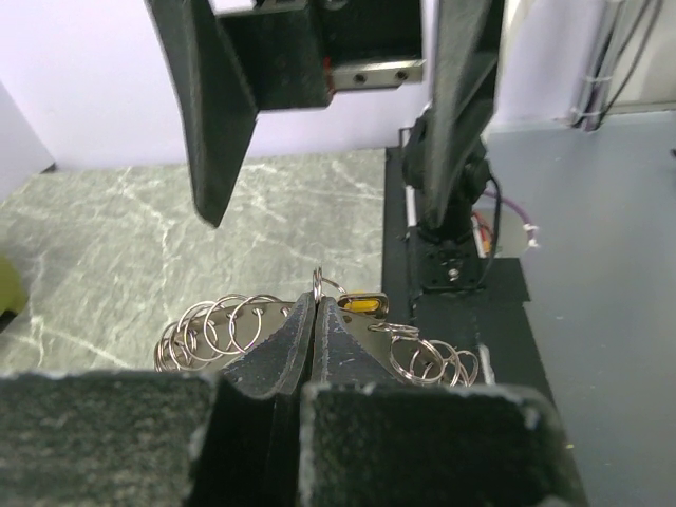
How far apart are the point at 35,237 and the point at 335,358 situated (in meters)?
0.741

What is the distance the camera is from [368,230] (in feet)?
1.825

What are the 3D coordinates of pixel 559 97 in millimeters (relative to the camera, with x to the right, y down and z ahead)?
(370, -263, 680)

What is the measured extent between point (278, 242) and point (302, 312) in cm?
44.8

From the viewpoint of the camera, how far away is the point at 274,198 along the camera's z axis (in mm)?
643

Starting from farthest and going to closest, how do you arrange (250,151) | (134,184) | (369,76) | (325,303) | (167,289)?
(250,151) → (134,184) → (167,289) → (369,76) → (325,303)

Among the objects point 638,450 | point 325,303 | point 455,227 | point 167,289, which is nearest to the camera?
point 325,303

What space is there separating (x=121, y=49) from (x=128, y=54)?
1.2 centimetres

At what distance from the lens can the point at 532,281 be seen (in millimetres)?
452

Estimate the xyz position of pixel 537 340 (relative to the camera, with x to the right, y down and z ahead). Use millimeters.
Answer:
(194, 82, 398)

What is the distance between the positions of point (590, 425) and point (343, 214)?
377mm

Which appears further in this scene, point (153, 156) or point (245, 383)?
point (153, 156)

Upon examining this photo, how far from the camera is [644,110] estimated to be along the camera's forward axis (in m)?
0.685

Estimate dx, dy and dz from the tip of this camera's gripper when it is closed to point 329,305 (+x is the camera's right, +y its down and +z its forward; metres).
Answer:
(0.004, -0.002, -0.019)

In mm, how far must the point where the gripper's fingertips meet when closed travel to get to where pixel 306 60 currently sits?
114

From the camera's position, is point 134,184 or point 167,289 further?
point 134,184

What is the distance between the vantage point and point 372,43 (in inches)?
7.59

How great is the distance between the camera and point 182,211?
25.58 inches

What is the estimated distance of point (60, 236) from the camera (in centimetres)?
64.5

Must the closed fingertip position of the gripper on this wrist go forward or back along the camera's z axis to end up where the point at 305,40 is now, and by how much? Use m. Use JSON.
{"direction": "forward", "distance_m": 0.031}

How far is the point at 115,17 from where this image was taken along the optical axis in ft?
2.127

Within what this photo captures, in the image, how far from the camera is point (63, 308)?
52.3 centimetres

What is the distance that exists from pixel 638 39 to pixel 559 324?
0.485 metres

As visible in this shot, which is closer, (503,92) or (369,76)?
(369,76)

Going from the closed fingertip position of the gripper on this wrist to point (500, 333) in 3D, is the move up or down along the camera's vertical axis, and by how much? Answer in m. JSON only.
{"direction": "down", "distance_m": 0.059}

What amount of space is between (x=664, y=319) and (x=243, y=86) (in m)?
0.438

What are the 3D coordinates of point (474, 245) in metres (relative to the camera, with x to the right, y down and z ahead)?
(0.164, -0.013, 0.491)
